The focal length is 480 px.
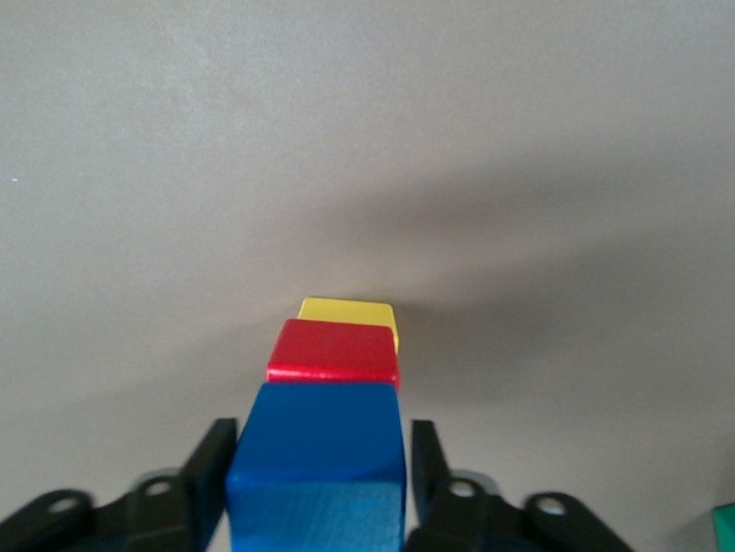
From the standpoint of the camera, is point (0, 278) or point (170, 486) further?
point (0, 278)

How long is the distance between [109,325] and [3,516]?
155 mm

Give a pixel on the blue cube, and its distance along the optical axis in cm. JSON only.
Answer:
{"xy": [321, 469], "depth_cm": 12.6}

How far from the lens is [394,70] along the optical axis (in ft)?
0.775

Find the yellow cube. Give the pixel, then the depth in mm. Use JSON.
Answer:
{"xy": [347, 310], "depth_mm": 242}

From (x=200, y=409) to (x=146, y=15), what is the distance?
21.3 centimetres

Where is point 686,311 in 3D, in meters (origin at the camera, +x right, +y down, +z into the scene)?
(0.181, 0.020, 0.274)

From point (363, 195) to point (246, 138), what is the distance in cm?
6.7

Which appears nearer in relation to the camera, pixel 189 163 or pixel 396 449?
pixel 396 449

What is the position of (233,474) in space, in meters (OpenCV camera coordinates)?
(-0.035, 0.051, 0.124)

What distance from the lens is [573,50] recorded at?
23.6 centimetres

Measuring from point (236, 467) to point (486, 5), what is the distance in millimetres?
228

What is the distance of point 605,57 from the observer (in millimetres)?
237

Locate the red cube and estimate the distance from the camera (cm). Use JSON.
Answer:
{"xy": [334, 355], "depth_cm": 18.0}

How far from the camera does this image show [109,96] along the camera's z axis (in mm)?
236

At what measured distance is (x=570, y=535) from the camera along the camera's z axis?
98 millimetres

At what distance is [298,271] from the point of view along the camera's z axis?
26.3cm

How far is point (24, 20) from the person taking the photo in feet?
0.744

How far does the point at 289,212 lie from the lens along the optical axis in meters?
0.254

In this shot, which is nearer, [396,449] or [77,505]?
[77,505]
